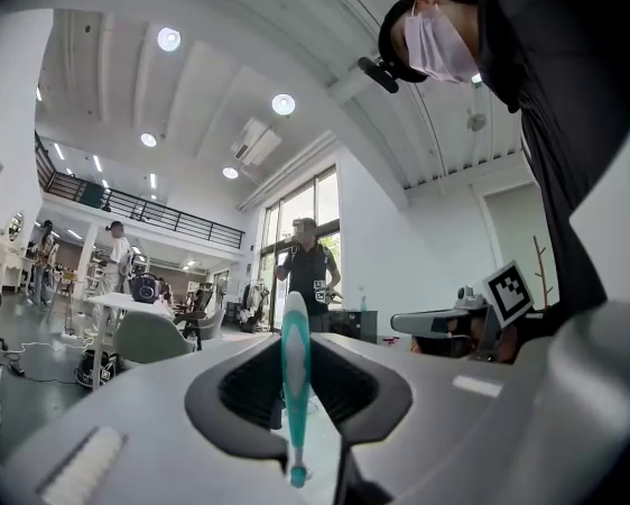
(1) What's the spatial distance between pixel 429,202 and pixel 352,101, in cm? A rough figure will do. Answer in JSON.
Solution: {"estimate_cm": 194}
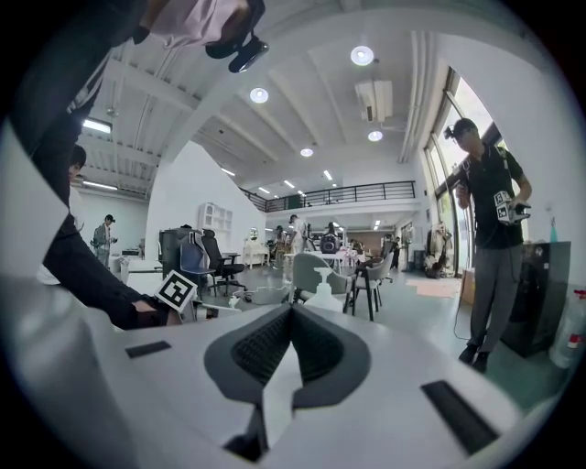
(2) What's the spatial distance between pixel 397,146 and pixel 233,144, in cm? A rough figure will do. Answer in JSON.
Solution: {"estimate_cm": 805}
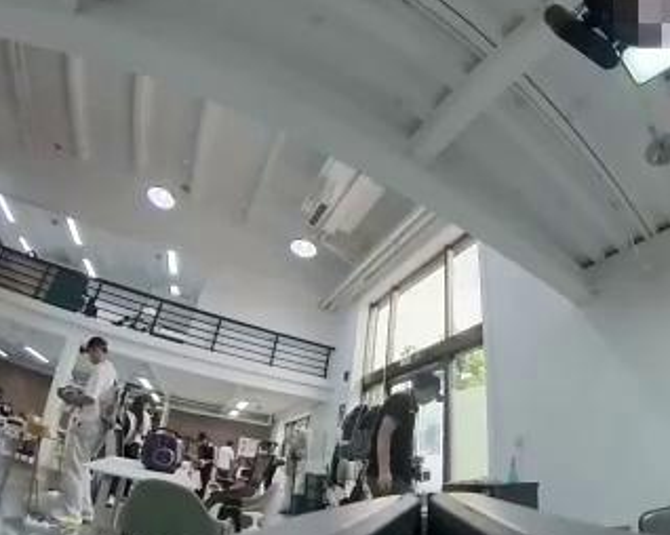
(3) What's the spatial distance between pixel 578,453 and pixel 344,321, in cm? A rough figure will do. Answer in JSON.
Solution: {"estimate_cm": 637}
